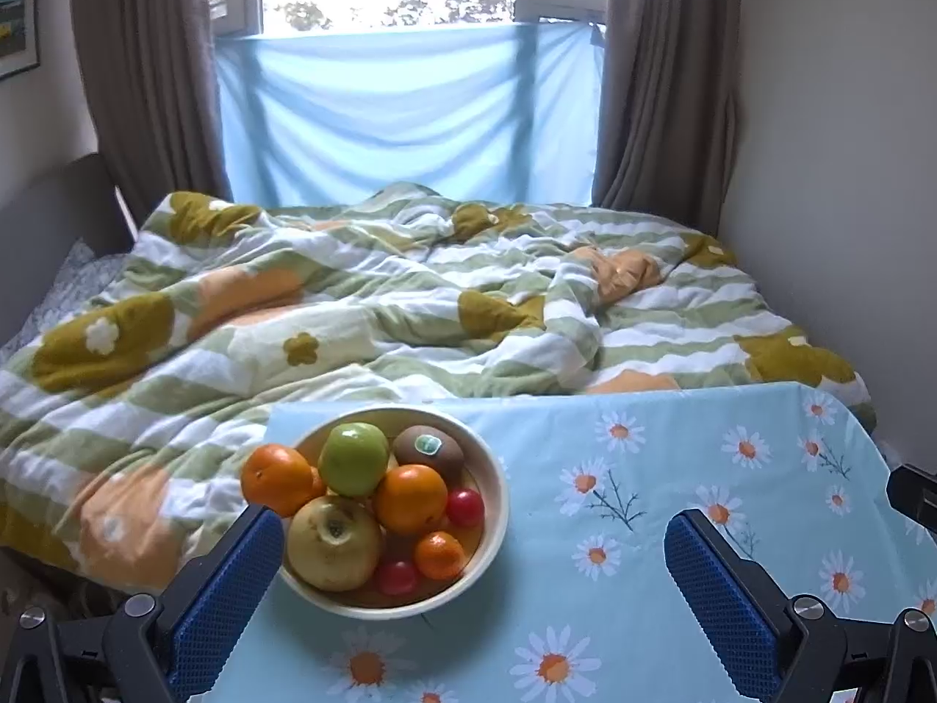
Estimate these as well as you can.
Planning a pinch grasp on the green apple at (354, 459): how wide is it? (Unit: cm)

My estimate is 4.9 cm.

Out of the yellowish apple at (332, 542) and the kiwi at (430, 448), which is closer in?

The nearer one is the yellowish apple.

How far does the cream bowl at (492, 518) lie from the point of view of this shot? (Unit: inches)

It's about 13.5 in away.

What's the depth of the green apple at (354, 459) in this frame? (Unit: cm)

31.0 cm from the camera.

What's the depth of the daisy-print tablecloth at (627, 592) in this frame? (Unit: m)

Estimated at 0.315 m.

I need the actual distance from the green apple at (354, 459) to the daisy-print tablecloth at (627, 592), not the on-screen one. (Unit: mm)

~233 mm

